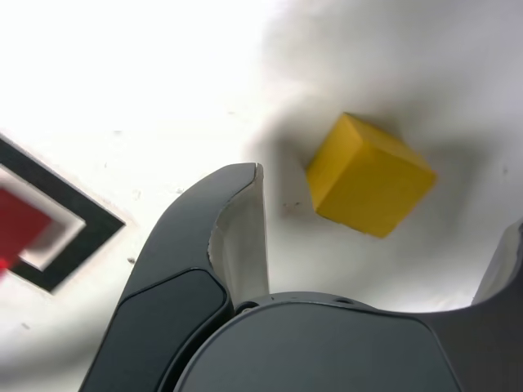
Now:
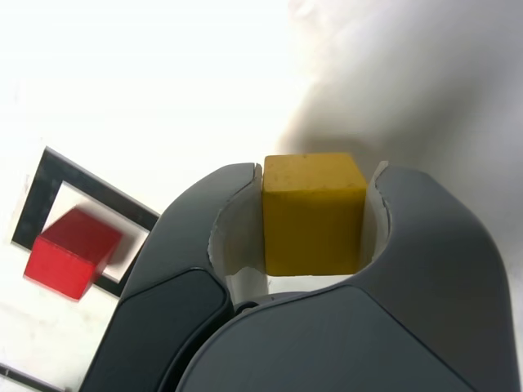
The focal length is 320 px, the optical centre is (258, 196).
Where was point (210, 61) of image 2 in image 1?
[193, 44]
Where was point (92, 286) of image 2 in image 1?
[5, 270]
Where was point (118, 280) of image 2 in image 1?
[39, 267]
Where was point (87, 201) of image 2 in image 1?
[9, 176]
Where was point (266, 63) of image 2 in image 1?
[259, 62]
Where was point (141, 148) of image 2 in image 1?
[89, 128]
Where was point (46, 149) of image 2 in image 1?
out of view
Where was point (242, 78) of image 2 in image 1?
[227, 73]
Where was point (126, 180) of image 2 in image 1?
[64, 161]
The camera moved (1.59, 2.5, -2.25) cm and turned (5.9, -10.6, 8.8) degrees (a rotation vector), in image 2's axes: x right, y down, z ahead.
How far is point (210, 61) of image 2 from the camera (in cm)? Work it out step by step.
In image 1: (193, 44)
Lens distortion: small
With the camera's turn undone = (193, 44) rotated by (-5.9, 10.6, -8.8) degrees = (236, 92)
Disparity in y = 92 - 61 = 31 px
Pixels from centre = 92 - 196 = -104 px
Depth = (focal length · move down - pixels from centre · move ahead) / disparity = (320 · 2.5 - (-104) · (-2.25)) / 31 = (800 - 234) / 31 = 566 / 31 = 18.3 cm
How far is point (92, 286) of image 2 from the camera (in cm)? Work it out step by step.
In image 1: (5, 270)
Lens distortion: small
With the camera's turn undone = (5, 270) rotated by (-5.9, 10.6, -8.8) degrees = (98, 326)
Disparity in y = 326 - 286 = 40 px
Pixels from centre = 326 - 196 = 130 px
Depth = (focal length · move down - pixels from centre · move ahead) / disparity = (320 · 2.5 - 130 · (-2.25)) / 40 = (800 - (-292.5)) / 40 = 1092.5 / 40 = 27.3 cm
